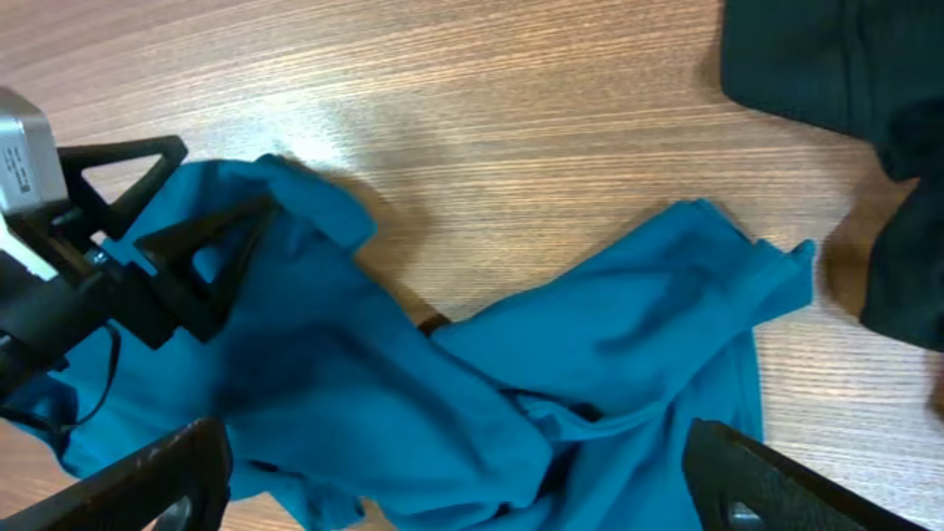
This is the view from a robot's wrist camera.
Where is the blue fabric near (503, 425) left-right relative to the gripper fingers, and how far (inches)? Tell me briefly.
Looks like 0.8 inches right.
How far should I advance the hand so its fingertips are level with the black garment near (831, 61) (inches)? Tell me briefly.
Estimated 7.3 inches.
Relative to the gripper's current aim, how far over and up or down is the black garment near (831, 61) (inches)? Answer in a sentence.
You'd go 7.1 inches right and 2.6 inches up.
Looking down the gripper's axis, how far ahead of the tips is the blue fabric near (503, 425) (inches)? Tell me briefly.
Estimated 5.9 inches.
